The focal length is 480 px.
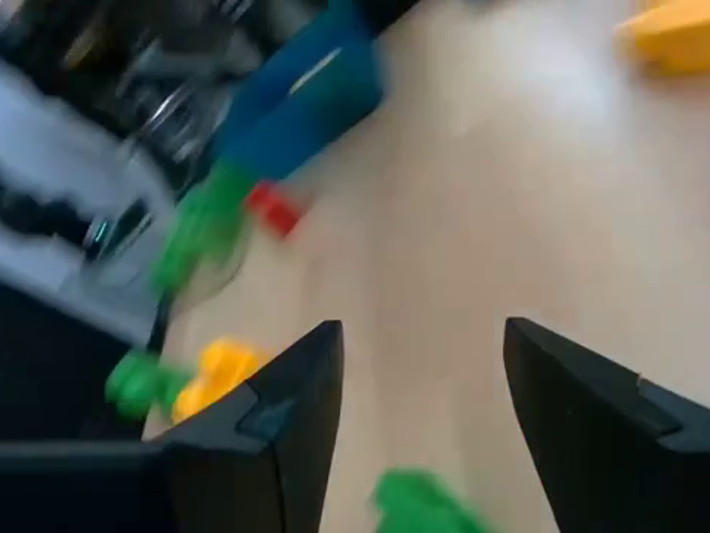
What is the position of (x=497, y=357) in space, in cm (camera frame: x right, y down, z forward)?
(7.5, 4.8, 25.1)

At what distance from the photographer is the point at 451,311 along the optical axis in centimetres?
28.7

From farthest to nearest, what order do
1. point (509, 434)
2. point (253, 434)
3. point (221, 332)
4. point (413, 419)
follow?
point (221, 332)
point (413, 419)
point (509, 434)
point (253, 434)

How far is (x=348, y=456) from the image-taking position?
0.285 meters

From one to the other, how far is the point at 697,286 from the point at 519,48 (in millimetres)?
246

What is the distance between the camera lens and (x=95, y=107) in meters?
0.601

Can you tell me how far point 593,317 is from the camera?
226 millimetres

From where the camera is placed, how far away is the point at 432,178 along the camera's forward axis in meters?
0.361

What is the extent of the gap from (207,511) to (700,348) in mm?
214

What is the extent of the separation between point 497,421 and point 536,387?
160 millimetres

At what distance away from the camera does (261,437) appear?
59 mm

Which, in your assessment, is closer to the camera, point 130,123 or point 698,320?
point 698,320

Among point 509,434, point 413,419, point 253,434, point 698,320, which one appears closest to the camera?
point 253,434

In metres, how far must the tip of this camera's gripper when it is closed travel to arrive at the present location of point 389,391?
0.188

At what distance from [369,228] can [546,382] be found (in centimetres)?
30.5

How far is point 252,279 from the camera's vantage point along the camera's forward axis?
470 millimetres

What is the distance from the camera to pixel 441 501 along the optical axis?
214 millimetres

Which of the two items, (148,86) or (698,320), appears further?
(148,86)

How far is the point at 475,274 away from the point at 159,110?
0.505 m

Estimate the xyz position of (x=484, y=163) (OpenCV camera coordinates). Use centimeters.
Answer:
(9.1, -7.2, 33.2)

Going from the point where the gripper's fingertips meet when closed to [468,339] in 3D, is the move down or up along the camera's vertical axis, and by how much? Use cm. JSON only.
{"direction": "down", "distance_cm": 2.3}

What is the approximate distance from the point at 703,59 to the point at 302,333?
305 millimetres

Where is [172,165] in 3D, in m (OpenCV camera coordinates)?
(-0.247, -0.138, 0.661)

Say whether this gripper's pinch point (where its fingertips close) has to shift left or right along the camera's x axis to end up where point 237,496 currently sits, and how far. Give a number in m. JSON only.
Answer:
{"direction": "left", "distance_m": 0.027}

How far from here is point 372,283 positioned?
0.348 m

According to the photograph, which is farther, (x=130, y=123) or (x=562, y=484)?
(x=130, y=123)

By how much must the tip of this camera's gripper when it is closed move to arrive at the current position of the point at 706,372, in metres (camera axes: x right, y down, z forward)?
(0.125, 0.024, 0.076)
